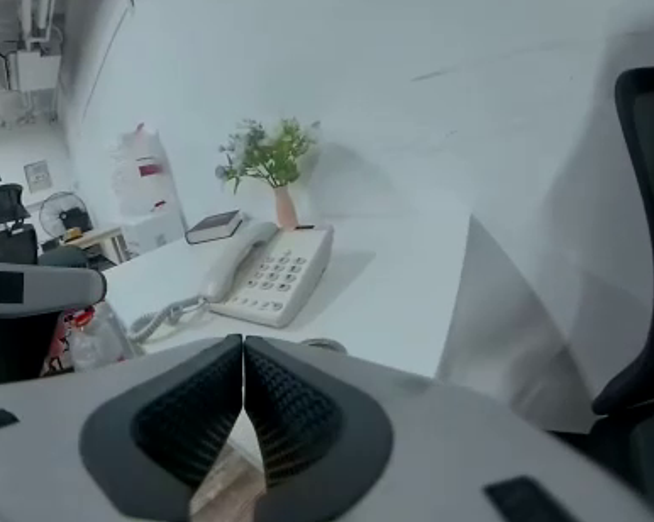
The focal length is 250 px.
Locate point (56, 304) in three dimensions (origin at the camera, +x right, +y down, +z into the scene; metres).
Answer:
(-0.143, 0.032, 0.091)

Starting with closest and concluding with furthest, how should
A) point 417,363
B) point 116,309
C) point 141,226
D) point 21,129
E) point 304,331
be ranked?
point 417,363
point 304,331
point 116,309
point 141,226
point 21,129

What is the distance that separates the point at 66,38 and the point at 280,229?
160.55 inches

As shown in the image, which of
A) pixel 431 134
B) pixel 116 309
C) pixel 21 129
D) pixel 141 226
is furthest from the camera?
pixel 21 129

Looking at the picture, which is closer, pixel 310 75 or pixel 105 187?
pixel 310 75

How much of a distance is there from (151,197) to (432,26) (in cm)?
140.1

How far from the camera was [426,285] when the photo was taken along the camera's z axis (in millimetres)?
381

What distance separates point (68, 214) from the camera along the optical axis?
2658mm

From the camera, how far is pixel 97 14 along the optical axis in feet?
2.931

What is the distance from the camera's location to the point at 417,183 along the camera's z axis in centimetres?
61.8

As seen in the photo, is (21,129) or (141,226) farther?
(21,129)

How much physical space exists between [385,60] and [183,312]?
2.215 ft

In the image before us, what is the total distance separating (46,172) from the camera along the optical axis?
2554 millimetres

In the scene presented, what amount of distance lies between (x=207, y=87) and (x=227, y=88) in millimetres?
132

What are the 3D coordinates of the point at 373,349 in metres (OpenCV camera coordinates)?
(0.052, 0.096, 0.288)

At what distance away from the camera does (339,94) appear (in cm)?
59.5

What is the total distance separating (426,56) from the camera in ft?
1.525

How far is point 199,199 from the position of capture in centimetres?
111.2

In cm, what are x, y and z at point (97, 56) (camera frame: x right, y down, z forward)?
(-182.0, -172.8, 112.3)

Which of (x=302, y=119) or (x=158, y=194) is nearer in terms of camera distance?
(x=302, y=119)

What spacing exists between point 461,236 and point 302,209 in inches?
18.88

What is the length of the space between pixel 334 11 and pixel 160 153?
116.7 cm

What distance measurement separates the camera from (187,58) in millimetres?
757
